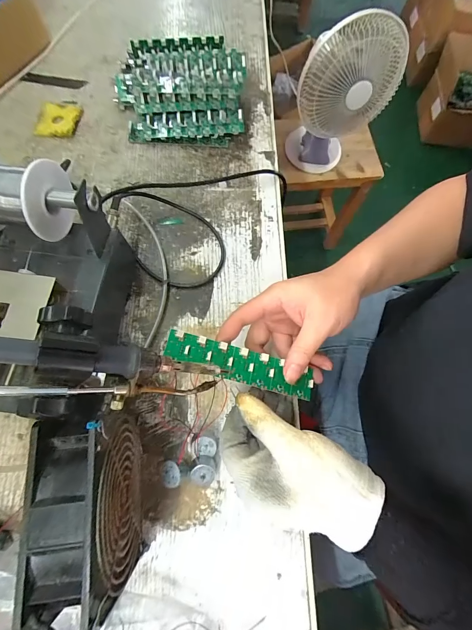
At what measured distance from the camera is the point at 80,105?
432 mm

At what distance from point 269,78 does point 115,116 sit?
235mm

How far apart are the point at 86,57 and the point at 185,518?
2.094ft

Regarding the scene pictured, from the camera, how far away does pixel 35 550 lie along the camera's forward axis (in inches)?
6.82

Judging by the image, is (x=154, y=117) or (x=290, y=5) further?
(x=290, y=5)

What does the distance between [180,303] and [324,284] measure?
0.16 m

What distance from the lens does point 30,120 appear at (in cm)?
42.7

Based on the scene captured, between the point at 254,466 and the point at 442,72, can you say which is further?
the point at 442,72

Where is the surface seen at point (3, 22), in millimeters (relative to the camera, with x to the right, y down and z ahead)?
(-344, -432, 450)

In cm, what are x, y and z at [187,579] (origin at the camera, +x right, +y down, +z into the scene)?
(-4.3, 23.4, 26.9)

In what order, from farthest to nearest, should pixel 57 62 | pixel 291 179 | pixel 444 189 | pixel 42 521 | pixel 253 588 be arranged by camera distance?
1. pixel 291 179
2. pixel 57 62
3. pixel 444 189
4. pixel 253 588
5. pixel 42 521

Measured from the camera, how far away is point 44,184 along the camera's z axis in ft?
0.82

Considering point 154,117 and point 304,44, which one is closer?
point 154,117

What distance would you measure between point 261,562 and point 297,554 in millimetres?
33

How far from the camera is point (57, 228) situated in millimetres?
267

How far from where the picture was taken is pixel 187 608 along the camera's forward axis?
0.846ft

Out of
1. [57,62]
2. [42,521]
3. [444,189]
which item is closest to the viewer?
[42,521]

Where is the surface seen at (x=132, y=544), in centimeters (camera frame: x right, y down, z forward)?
(-8.1, 17.9, 23.8)

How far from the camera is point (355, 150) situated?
82.3 cm

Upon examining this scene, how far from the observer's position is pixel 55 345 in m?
0.18

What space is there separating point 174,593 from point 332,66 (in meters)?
0.77

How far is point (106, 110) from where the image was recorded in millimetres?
433
